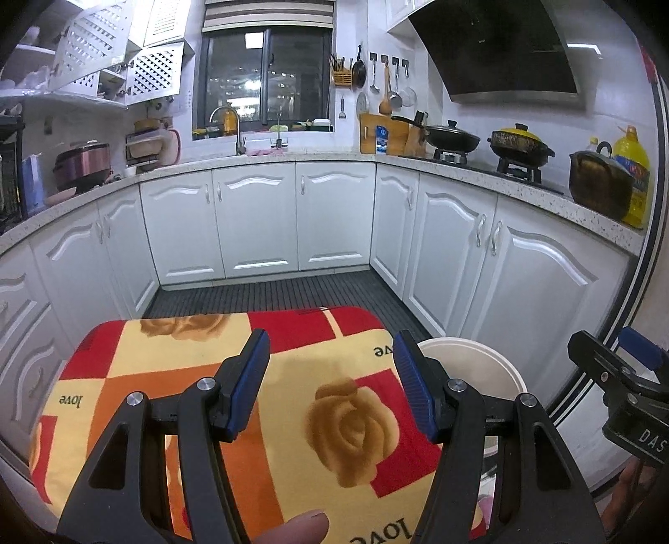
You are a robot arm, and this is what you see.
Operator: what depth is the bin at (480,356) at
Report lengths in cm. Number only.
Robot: 45
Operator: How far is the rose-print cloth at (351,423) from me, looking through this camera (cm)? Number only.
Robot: 26
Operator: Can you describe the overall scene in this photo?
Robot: This is a kitchen with a counter running around three sides, a window above the sink area and a dark range hood over the stove. Pots, utensils and small appliances sit along the counter. In the foreground, a gripper's black and blue fingers are held over a surface covered with a colourful patterned cloth.
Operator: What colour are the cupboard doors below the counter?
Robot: White
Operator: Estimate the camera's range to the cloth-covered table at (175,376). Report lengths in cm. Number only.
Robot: 29
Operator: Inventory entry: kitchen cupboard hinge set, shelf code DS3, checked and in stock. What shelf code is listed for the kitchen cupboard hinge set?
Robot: The shelf code listed is DS3.
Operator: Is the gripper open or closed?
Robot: Open
